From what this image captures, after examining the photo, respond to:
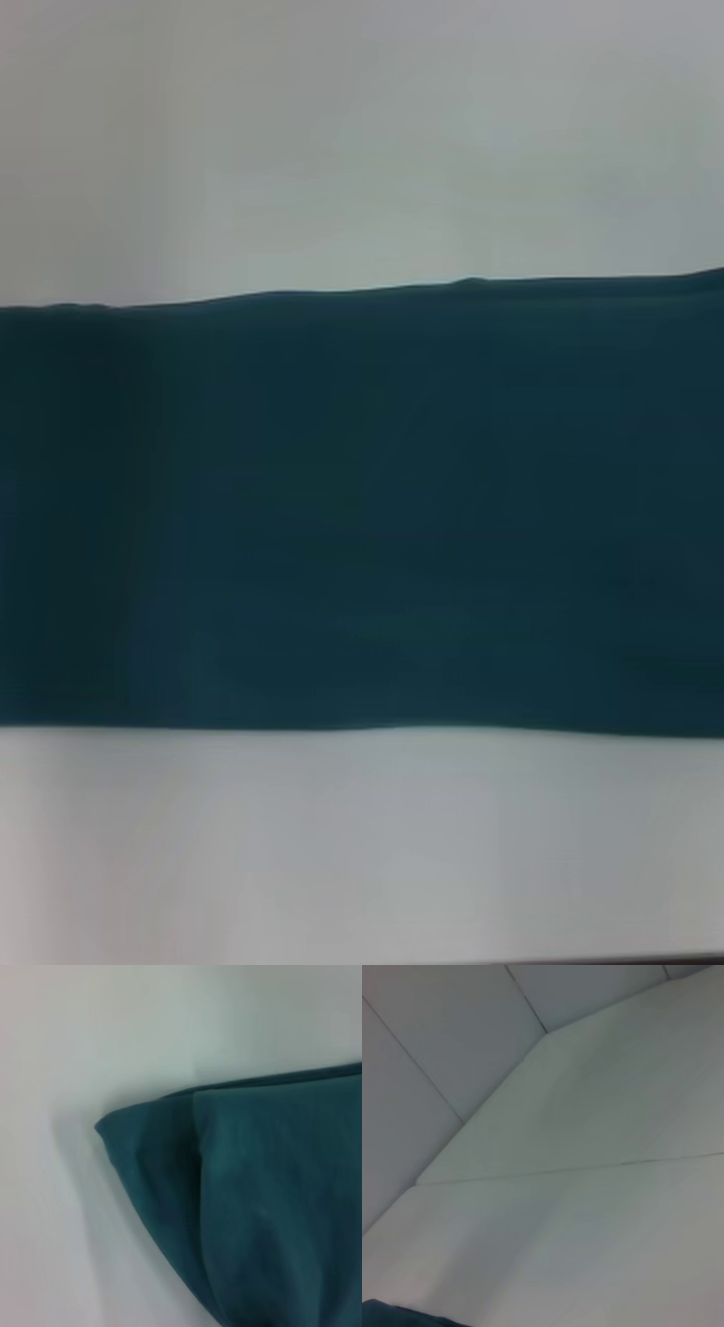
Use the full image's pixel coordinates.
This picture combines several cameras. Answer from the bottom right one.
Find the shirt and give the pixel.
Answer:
(382, 1316)

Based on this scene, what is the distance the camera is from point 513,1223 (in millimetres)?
597

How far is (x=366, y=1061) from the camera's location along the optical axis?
91.8 centimetres

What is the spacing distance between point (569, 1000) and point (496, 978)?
0.19 meters

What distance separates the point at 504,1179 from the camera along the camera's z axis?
71.8cm

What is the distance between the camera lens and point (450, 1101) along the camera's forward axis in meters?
1.05

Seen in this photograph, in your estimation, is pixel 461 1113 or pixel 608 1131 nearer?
pixel 608 1131

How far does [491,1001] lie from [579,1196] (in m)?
0.72

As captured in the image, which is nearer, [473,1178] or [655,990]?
[473,1178]

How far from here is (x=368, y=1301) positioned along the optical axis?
636mm

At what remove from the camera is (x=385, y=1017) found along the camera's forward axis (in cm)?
94.5

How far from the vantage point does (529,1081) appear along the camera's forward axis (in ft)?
3.39

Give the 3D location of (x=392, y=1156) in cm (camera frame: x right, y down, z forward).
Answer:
(-31.6, 2.1, 95.4)

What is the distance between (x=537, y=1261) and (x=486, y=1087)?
26.98 inches

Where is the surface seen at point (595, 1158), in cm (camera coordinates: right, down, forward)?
(7.0, 1.6, 60.4)

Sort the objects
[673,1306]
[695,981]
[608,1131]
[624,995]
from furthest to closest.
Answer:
[624,995] > [695,981] > [608,1131] > [673,1306]

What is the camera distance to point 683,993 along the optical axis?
897 millimetres

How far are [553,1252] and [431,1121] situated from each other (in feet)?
1.98
